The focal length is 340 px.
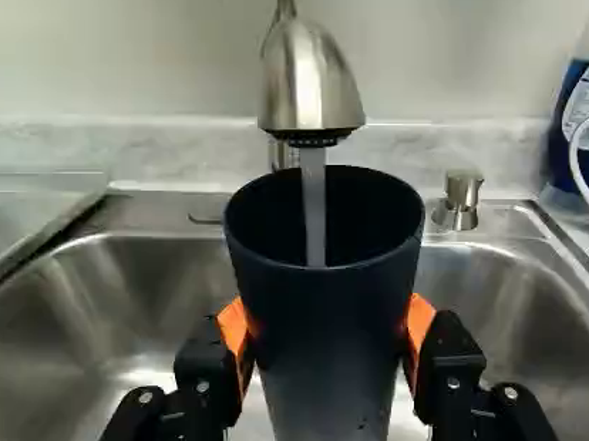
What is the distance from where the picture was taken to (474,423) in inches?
4.09

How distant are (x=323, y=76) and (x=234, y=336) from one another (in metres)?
0.122

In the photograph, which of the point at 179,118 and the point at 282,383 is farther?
the point at 179,118

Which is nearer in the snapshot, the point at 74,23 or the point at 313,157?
the point at 313,157

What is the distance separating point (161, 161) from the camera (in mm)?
501

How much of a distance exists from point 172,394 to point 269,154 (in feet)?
1.203

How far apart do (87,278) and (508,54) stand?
56.1cm

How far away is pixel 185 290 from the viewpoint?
1.414 feet

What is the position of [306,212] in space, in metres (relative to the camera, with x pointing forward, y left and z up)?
(0.156, -0.006, 0.003)

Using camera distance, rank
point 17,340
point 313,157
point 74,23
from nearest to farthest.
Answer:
point 313,157
point 17,340
point 74,23

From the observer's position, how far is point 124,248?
0.416 m

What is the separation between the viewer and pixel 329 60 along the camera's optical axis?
16.1 centimetres

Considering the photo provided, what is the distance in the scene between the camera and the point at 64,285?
394mm

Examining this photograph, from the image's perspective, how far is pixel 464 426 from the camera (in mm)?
100

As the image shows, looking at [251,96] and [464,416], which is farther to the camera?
[251,96]

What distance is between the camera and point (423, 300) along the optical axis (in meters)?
0.160

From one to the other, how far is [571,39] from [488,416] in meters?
0.462

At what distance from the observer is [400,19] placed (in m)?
0.394

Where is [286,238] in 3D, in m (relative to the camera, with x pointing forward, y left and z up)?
(0.164, 0.003, -0.009)

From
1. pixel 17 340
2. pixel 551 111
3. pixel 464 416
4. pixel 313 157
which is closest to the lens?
pixel 464 416

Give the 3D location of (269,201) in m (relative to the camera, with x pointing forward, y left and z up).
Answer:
(0.152, 0.011, 0.008)

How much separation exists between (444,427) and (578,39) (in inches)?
18.83

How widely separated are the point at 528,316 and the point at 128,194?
51.1 cm
